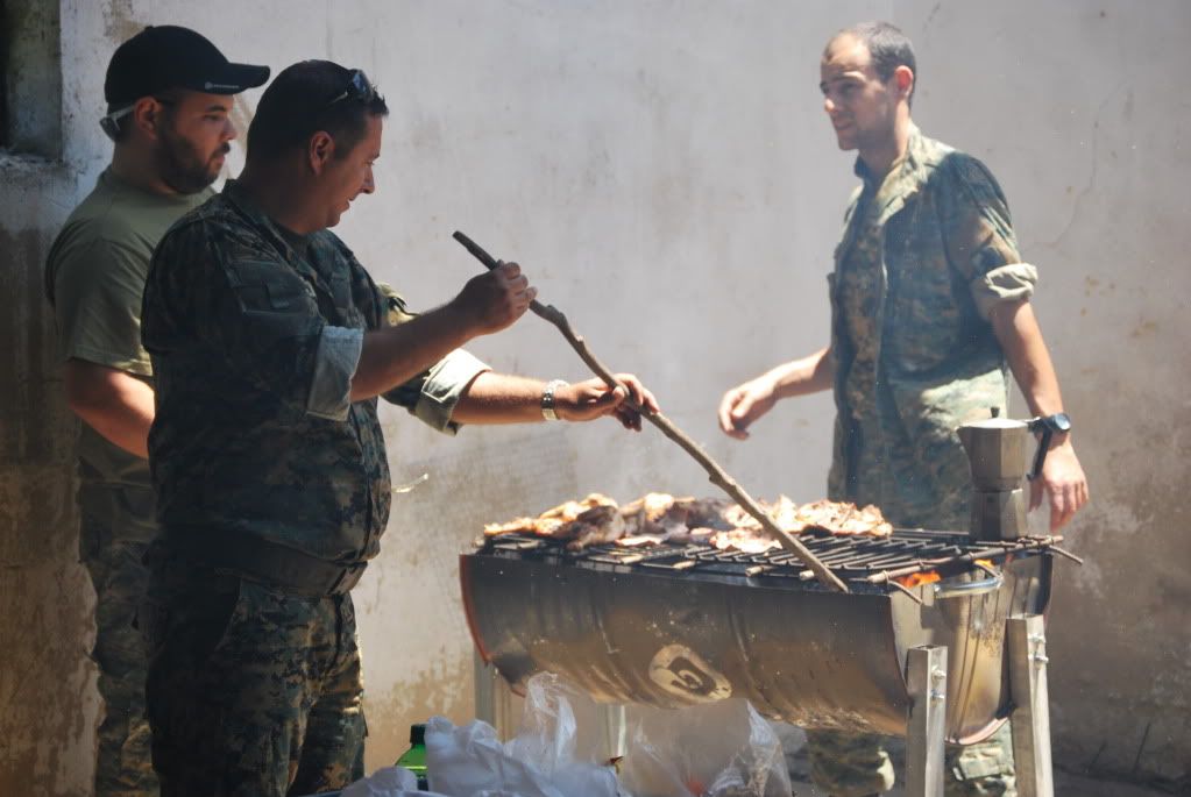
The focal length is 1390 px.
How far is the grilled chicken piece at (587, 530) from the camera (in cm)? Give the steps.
Opposite edges: (557, 534), (624, 520)
Real size ≈ 19.6 cm
Size in pixels = √((624 − 557)² + (534 − 520)²) = 68 px
Distance = focal length × real size ÷ size in pixels = 1390 × 19.6 ÷ 68 = 400.6 cm
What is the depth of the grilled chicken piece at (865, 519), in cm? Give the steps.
Opposite edges: (829, 502), (893, 530)
Real size ≈ 19.9 cm
Size in pixels = √((893 − 829)² + (530 − 502)²) = 70 px
Distance = focal length × real size ÷ size in pixels = 1390 × 19.9 ÷ 70 = 395.2 cm
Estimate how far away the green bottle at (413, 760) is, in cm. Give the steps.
Opposite edges: (418, 723), (419, 789)
Real size ≈ 15.2 cm
Size in pixels = √((419 − 418)² + (789 − 723)²) = 66 px
Distance = focal length × real size ÷ size in pixels = 1390 × 15.2 ÷ 66 = 320.1 cm
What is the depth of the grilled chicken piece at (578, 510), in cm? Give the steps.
Opposite edges: (545, 525), (617, 503)
Real size ≈ 22.5 cm
Size in pixels = √((617 − 545)² + (525 − 503)²) = 75 px
Distance = focal length × real size ÷ size in pixels = 1390 × 22.5 ÷ 75 = 417.0 cm
